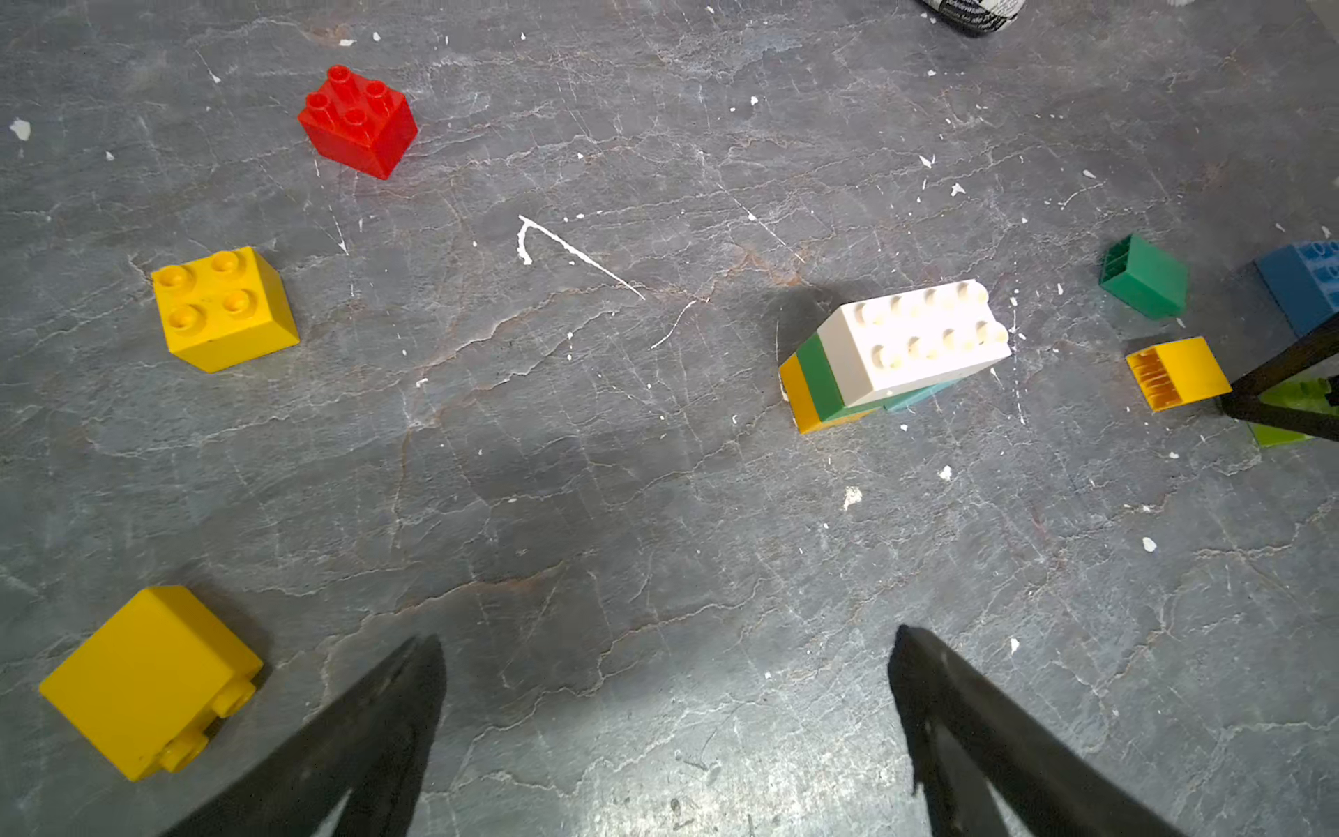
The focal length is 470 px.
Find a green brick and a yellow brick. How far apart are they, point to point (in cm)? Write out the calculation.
Green brick: pixel (1146, 280), depth ≈ 26.8 cm
Yellow brick: pixel (225, 312), depth ≈ 16.4 cm
Offset in the image plane ≈ 43.1 cm
Depth offset = 26.8 − 16.4 = 10.4 cm
Distance = √(offset in the image plane² + depth offset²) = √(43.1² + 10.4²) = 44.3 cm
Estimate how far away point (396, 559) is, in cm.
17.1
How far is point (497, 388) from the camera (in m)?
0.196
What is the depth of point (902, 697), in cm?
9.4
